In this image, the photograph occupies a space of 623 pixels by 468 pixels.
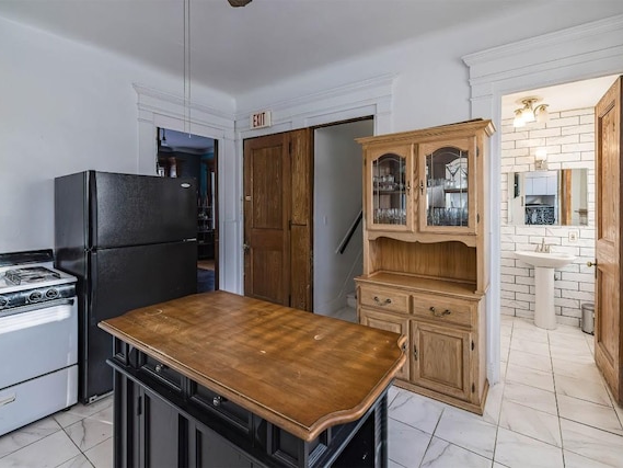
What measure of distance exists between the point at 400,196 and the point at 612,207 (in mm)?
1524

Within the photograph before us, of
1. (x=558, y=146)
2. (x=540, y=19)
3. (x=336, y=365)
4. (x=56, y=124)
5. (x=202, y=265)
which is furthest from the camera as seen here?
(x=202, y=265)

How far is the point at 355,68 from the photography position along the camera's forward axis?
307 centimetres

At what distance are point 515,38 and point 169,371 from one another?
2.99m

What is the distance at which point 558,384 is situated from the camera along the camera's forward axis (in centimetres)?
247

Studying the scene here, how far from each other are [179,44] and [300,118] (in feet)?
4.24

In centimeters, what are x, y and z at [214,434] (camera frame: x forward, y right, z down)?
(104, -31, 65)

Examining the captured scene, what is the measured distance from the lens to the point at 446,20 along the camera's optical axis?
2.40 m

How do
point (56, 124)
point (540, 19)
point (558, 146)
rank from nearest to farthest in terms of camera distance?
point (540, 19), point (56, 124), point (558, 146)

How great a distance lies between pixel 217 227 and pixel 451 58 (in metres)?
3.01

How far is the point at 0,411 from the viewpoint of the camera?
6.45 ft

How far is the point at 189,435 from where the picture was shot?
118 cm

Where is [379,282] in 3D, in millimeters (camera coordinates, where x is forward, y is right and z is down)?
(2452, 520, 368)

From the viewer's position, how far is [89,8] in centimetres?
231

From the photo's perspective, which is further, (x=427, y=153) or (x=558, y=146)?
(x=558, y=146)

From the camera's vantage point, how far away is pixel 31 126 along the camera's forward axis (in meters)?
2.55

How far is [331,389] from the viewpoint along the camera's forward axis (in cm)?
93

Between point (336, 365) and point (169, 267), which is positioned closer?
point (336, 365)

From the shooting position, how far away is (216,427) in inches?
41.4

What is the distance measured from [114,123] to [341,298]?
3.17 meters

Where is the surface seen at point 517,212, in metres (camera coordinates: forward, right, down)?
(3.90, 2.53, -0.27)

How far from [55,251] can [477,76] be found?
141 inches

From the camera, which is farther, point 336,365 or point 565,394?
point 565,394
